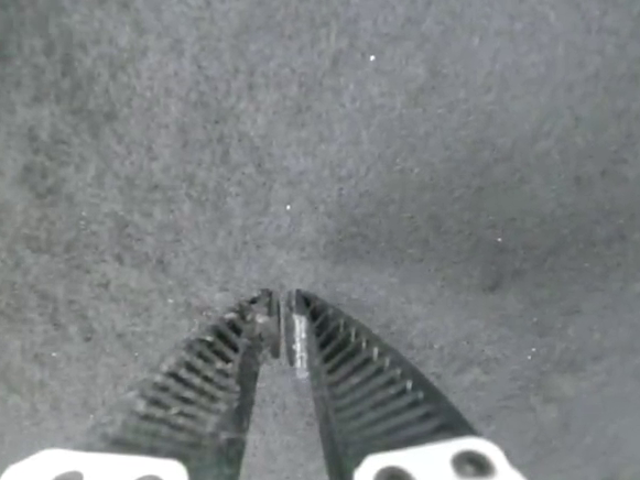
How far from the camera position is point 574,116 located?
120 millimetres

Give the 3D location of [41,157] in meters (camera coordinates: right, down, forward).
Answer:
(-0.071, -0.021, 0.127)

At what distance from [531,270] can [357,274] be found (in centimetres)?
4.7

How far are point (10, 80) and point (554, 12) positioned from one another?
0.127 meters

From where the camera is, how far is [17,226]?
13.6 cm

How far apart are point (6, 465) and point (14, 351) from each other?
5.4 centimetres

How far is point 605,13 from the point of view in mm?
110

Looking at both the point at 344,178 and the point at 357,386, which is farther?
the point at 344,178

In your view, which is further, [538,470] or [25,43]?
[538,470]

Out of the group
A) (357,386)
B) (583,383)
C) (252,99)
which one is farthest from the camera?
(583,383)

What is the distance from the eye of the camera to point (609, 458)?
0.168 m

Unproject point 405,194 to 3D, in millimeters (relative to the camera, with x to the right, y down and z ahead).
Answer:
(22, -12, 129)

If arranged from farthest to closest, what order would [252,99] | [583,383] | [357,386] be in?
[583,383] → [252,99] → [357,386]

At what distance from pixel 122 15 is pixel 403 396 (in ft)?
0.333

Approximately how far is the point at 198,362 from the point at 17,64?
0.274 feet

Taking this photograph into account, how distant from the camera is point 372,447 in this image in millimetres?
83

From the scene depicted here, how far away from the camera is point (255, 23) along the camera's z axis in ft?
0.370

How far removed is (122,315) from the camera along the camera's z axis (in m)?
0.148

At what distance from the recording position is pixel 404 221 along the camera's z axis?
133 mm

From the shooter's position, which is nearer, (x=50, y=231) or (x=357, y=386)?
(x=357, y=386)

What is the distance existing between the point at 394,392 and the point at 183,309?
76 millimetres

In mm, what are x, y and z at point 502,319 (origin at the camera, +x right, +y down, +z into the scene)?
(53, 23, 145)

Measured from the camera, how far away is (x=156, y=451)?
81 millimetres
